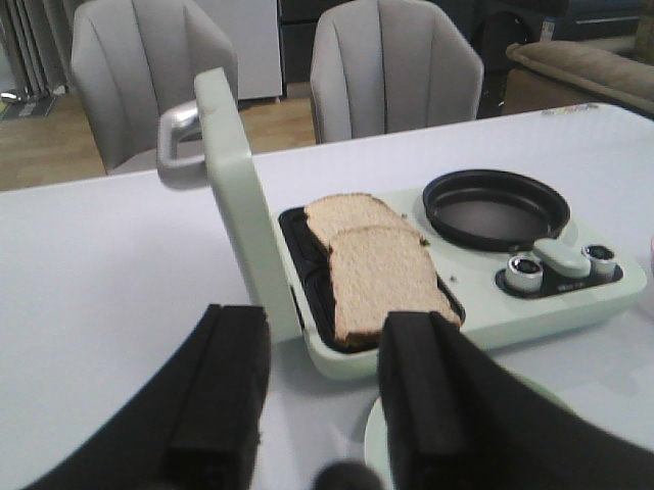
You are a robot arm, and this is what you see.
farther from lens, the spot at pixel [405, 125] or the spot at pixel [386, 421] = the spot at pixel [405, 125]
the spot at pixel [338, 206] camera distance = 23.7 inches
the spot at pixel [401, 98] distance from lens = 55.9 inches
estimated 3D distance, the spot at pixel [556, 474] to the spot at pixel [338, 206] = 21.4 inches
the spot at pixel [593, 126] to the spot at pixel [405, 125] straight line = 21.9 inches
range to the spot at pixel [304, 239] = 22.3 inches
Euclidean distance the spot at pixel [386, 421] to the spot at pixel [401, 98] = 54.8 inches
